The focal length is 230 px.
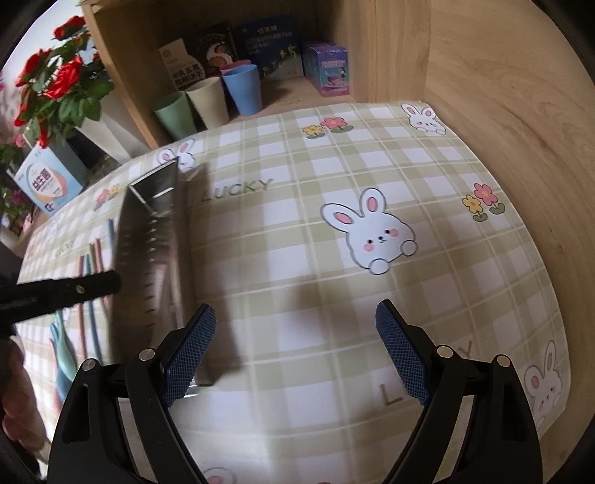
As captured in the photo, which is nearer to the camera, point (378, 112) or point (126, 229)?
point (126, 229)

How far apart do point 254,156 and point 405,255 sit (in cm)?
23.4

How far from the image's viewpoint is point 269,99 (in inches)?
17.86

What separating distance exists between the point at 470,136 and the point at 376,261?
29.3 cm

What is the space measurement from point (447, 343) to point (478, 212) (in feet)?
0.533

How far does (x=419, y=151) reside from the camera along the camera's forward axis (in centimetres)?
26.9

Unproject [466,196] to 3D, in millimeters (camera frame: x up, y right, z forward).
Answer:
(63, 214, 220)

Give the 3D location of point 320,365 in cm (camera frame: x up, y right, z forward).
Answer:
(-9.0, 2.1, 15.9)

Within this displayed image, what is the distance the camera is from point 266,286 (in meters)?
0.199

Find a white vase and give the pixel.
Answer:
(110, 131)

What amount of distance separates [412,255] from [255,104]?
1.363ft

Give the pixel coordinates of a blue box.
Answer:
(45,182)

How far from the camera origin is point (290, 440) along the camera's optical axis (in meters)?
0.130

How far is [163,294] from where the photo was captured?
210mm

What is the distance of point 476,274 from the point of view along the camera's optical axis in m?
0.173

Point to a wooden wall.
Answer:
(521, 112)

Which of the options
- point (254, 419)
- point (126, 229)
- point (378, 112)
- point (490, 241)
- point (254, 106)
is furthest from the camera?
point (254, 106)

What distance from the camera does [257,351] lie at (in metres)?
0.170

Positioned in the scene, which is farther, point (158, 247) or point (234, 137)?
point (234, 137)

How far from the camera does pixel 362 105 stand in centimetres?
34.3
